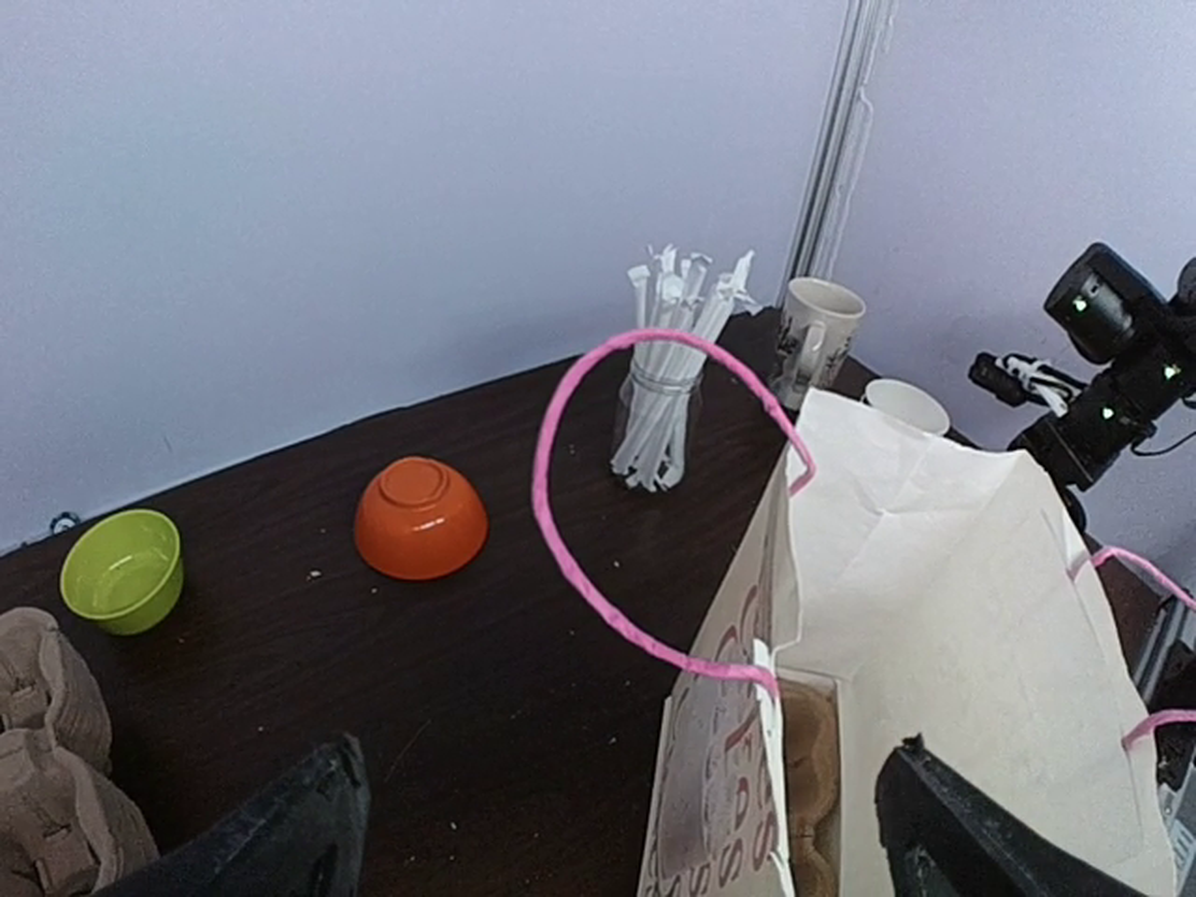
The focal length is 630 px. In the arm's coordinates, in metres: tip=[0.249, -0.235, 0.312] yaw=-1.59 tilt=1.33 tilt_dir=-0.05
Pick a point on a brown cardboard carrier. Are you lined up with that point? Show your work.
Brown cardboard carrier: at (813, 785)
Going straight down, the gripper lands: below the image
Gap right in the image ≈ 0.150 m
Gap up in the image ≈ 0.105 m
Image right, in the arm's axes = (cos(yaw), sin(yaw)) = (cos(-1.59), sin(-1.59)) = (-0.019, -1.000)
Image up, in the arm's axes = (-sin(yaw), cos(yaw)) = (1.000, -0.019)
Move = gap right * image right + gap up * image up = 0.150 * (-0.019, -1.000) + 0.105 * (1.000, -0.019) = (0.102, -0.152) m
Goal = tip + move = (0.249, -0.235) + (0.102, -0.152) = (0.351, -0.387) m
Distance to move = sqrt(0.102^2 + (-0.152)^2) = 0.183 m
Lined up (within 0.02 m)? 0.183 >= 0.02, so no
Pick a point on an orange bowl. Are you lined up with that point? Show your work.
Orange bowl: at (421, 520)
Going straight down, the gripper lands: below the image
Gap right in the image ≈ -0.131 m
Gap up in the image ≈ 0.300 m
Image right, in the arm's axes = (cos(yaw), sin(yaw)) = (cos(-1.59), sin(-1.59)) = (-0.019, -1.000)
Image up, in the arm's axes = (-sin(yaw), cos(yaw)) = (1.000, -0.019)
Move = gap right * image right + gap up * image up = -0.131 * (-0.019, -1.000) + 0.300 * (1.000, -0.019) = (0.302, 0.125) m
Goal = tip + move = (0.249, -0.235) + (0.302, 0.125) = (0.551, -0.110) m
Distance to move = sqrt(0.302^2 + 0.125^2) = 0.327 m
Lined up (within 0.02 m)? 0.327 >= 0.02, so no
